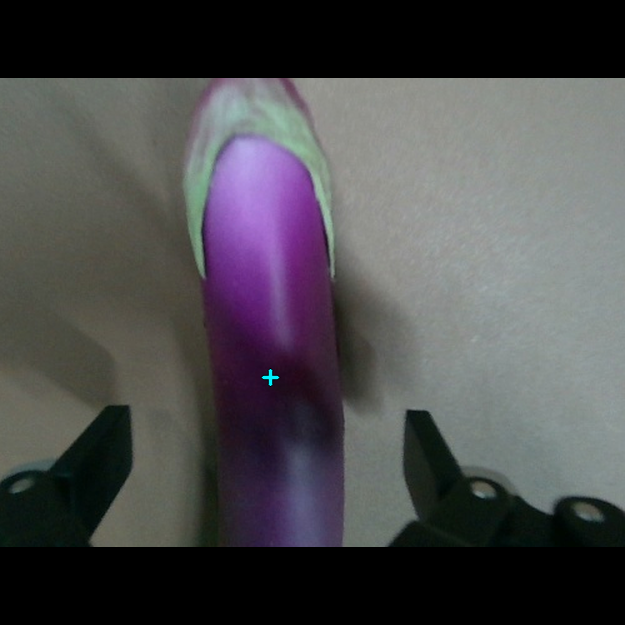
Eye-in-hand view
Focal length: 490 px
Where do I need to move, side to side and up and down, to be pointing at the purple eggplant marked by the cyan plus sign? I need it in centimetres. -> 0.4 to the right / 3.8 up
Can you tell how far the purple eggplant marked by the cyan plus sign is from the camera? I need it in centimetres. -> 11.5
